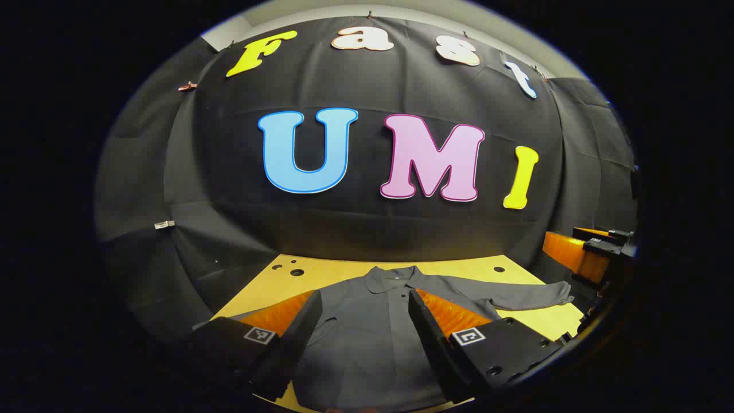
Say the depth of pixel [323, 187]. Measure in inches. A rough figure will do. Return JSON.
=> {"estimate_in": 23}
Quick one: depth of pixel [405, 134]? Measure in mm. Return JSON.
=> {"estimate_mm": 517}
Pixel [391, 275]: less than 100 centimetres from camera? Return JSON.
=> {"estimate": true}
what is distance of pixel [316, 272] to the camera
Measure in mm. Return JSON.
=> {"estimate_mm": 630}
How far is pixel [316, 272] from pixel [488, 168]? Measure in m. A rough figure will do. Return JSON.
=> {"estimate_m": 0.77}
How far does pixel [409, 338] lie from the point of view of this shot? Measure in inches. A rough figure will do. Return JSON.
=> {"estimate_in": 13}
